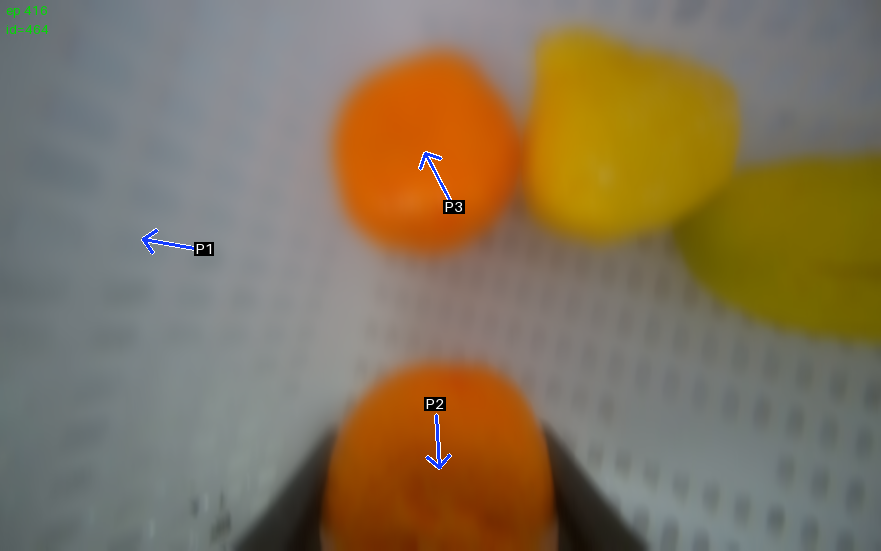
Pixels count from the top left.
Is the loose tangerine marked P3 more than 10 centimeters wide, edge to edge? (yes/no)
no
